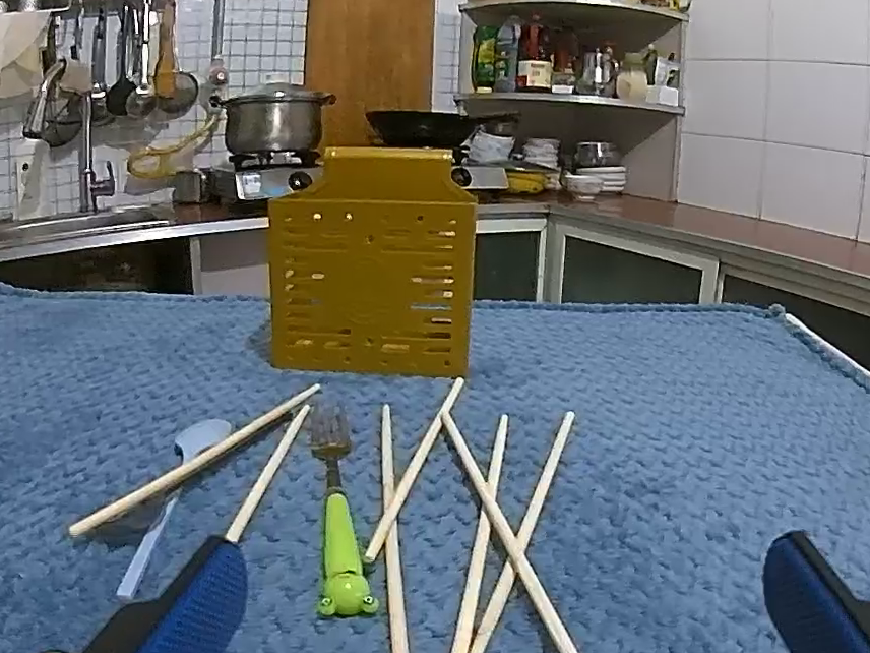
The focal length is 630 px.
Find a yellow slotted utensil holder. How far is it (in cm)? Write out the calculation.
Pixel: (371, 287)
Edge pixels: (267, 257), (474, 265)
Size in pixels = √((474 - 267)² + (265 - 257)²) = 207 px
Physical size ≈ 15.3 cm
Distance = focal length × physical size / size in pixels = 630 × 15.3 / 207 = 46.6 cm
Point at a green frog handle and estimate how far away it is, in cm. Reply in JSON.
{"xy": [340, 531], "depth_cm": 26.8}
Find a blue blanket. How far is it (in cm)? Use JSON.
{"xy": [704, 500], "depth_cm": 32.2}
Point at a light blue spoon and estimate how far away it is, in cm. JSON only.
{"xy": [166, 500], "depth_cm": 28.0}
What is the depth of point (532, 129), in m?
2.162
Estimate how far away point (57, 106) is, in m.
1.253
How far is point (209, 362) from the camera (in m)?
0.462
